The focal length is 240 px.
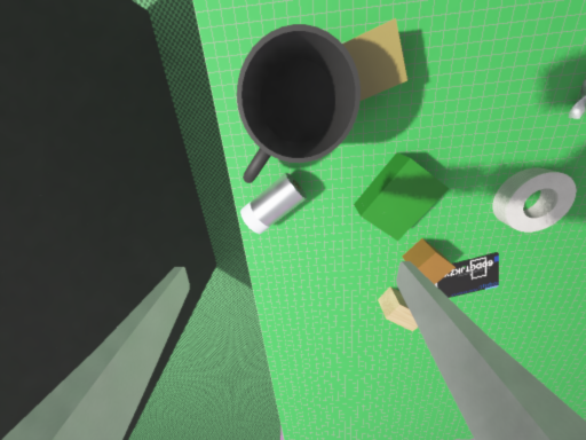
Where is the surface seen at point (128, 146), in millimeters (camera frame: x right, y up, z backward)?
(-402, 181, -598)

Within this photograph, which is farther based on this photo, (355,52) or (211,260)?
(211,260)

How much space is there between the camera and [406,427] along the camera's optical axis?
44.8cm

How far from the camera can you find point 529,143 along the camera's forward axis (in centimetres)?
23.9

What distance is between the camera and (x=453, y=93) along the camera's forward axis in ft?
0.726

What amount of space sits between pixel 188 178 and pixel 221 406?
1500 millimetres

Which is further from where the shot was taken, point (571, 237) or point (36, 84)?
point (36, 84)

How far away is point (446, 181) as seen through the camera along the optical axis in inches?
10.05

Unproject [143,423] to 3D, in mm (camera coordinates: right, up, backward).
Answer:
(-1012, -1377, -1653)

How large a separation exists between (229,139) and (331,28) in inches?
5.09

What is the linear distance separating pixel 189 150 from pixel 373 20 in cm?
83.4

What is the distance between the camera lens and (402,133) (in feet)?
0.775

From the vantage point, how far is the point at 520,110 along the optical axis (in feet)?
0.743

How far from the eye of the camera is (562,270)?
11.82 inches

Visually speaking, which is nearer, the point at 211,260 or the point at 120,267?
the point at 120,267

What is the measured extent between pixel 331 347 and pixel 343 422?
0.198 m

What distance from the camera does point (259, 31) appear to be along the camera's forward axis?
0.204 metres

